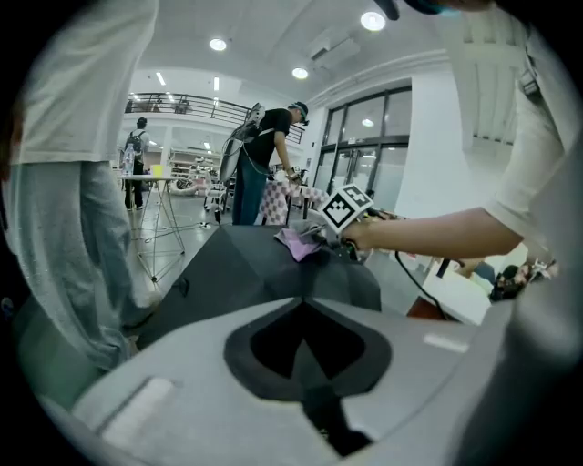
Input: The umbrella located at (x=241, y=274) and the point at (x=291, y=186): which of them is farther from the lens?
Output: The point at (x=291, y=186)
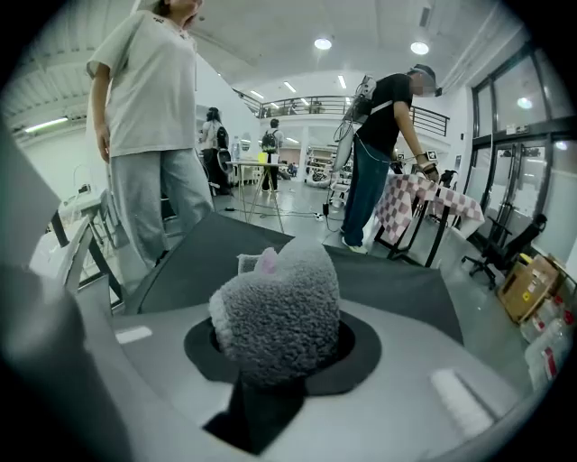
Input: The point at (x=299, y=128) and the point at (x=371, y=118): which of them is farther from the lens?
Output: The point at (x=299, y=128)
